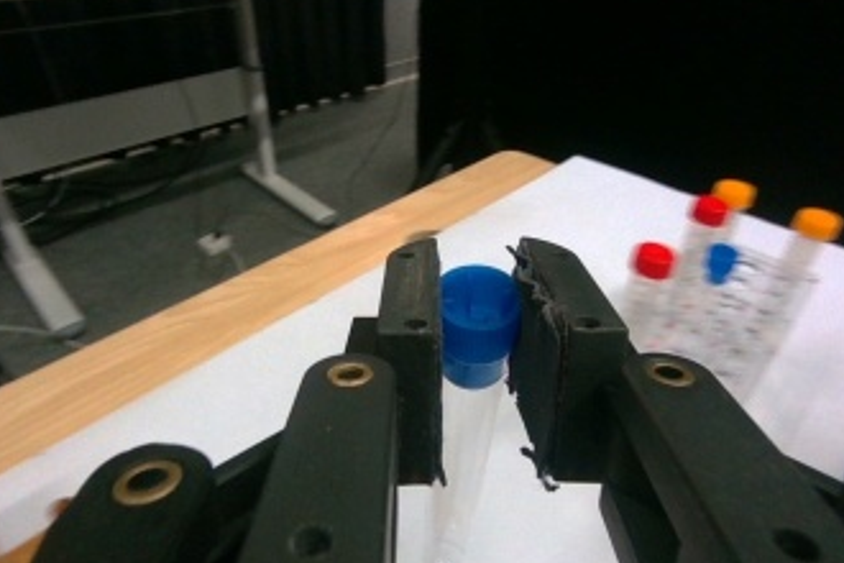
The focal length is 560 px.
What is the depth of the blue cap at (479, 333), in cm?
10.7
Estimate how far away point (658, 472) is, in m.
0.06
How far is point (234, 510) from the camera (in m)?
0.07
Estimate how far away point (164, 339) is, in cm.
42.8
